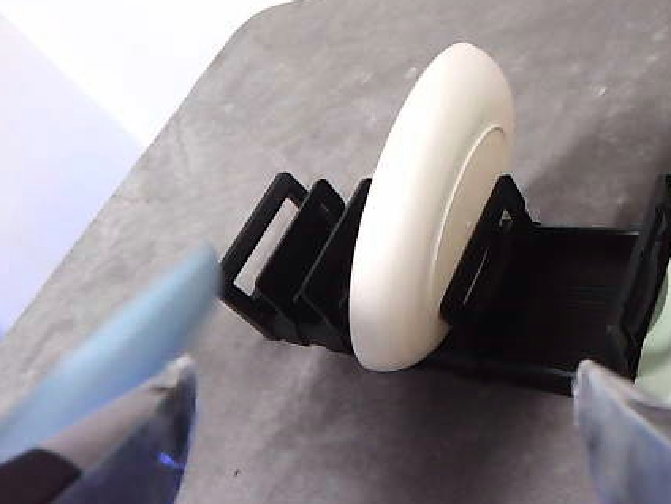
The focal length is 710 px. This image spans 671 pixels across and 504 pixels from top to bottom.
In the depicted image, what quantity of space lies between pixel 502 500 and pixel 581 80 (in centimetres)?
34.9

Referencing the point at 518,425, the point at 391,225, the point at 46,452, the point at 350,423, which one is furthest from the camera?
the point at 350,423

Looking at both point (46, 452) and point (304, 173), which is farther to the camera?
point (304, 173)

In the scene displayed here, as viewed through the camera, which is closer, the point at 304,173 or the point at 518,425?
the point at 518,425

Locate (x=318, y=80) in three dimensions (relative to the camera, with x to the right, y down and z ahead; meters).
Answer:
(-0.019, -0.202, 0.841)

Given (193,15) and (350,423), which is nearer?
(350,423)

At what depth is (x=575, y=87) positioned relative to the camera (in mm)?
572

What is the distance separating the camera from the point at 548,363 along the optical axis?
1.400ft

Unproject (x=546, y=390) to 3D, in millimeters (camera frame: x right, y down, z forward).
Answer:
(126, 83, 419)

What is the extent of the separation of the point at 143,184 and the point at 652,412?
0.891 meters

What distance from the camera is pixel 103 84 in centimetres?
143.4

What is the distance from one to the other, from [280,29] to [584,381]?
3.103ft

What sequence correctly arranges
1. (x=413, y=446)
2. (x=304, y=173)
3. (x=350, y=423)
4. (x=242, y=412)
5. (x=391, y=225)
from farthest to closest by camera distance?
1. (x=304, y=173)
2. (x=242, y=412)
3. (x=350, y=423)
4. (x=413, y=446)
5. (x=391, y=225)

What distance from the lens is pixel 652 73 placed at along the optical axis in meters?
0.529

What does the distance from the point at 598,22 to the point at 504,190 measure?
10.06 inches

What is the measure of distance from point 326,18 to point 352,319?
0.669 metres

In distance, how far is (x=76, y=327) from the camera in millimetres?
799

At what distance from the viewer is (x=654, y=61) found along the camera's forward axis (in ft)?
1.763

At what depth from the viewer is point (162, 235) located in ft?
2.698

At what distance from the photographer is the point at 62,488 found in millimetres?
88

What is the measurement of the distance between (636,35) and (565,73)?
0.062 metres

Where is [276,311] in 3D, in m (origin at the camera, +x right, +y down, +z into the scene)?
(-0.046, 0.047, 0.565)

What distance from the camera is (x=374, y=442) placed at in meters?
0.471
